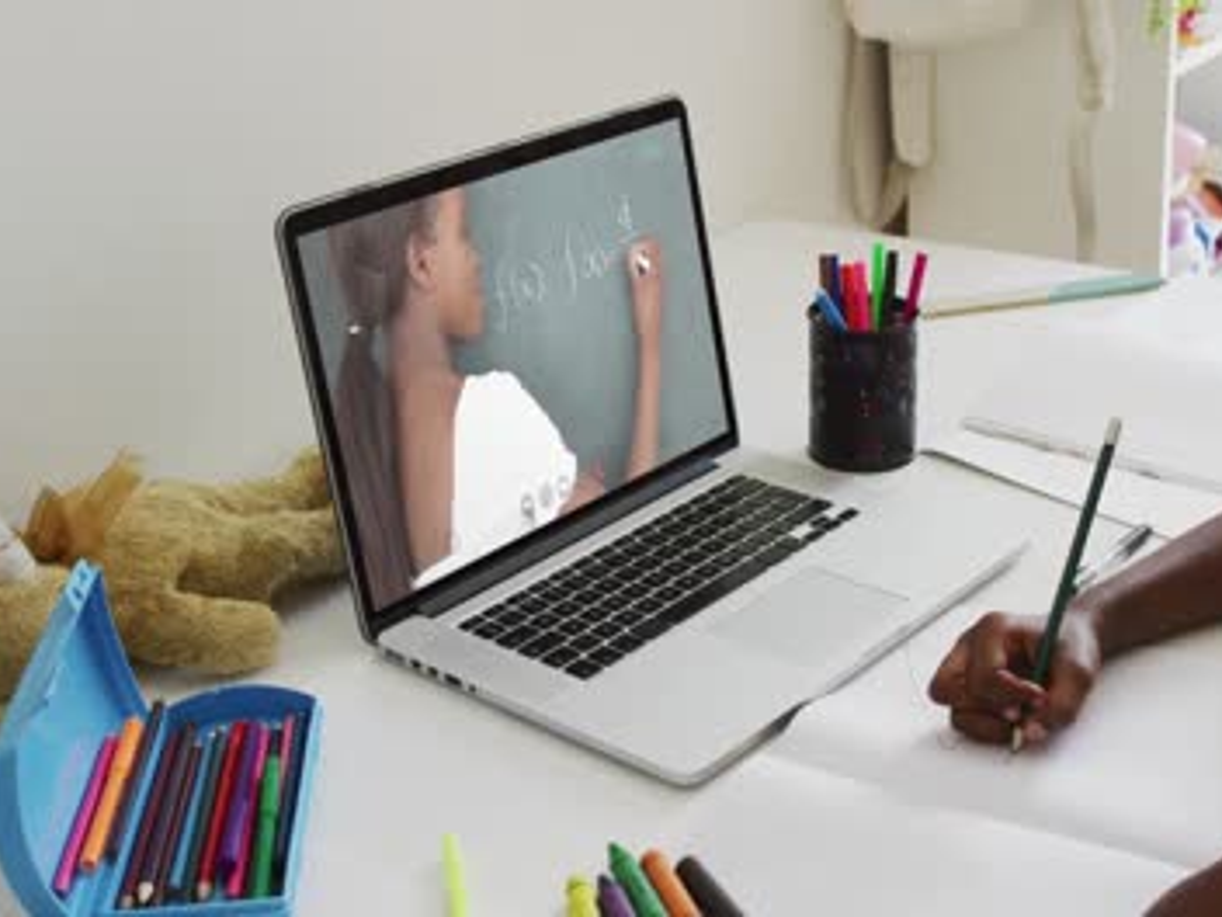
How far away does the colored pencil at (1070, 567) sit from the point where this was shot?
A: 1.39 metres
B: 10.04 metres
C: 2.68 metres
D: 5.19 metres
A
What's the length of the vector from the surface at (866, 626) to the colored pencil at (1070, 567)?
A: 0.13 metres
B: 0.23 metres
A
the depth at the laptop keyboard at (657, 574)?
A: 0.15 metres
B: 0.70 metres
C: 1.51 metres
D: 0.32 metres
C
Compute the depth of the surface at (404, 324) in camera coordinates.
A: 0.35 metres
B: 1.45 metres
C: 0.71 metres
B
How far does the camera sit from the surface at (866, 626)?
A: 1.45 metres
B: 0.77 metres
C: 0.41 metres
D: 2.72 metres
A
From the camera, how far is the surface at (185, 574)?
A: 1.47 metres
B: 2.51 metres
A
